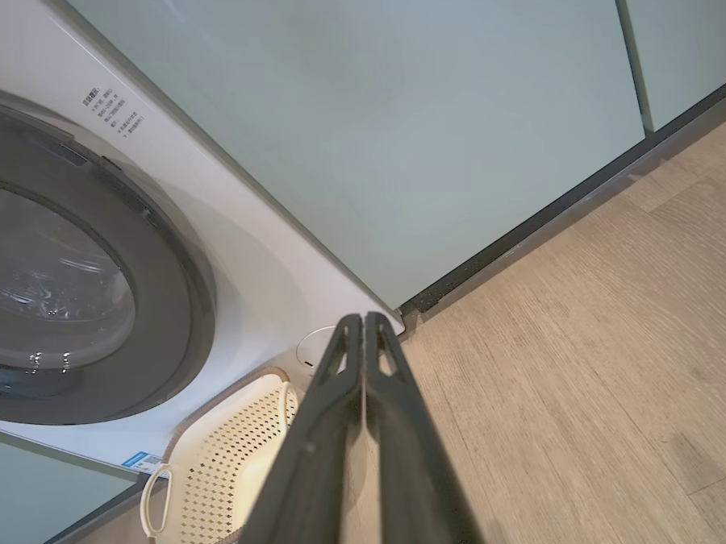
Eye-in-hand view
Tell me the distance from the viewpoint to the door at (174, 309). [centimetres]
47.1 cm
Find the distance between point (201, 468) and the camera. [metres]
0.666 m
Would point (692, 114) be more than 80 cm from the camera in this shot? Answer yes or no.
no
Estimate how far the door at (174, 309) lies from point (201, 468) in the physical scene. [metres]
0.355 m
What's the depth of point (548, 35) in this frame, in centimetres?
40.4 cm
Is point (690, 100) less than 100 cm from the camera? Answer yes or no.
yes
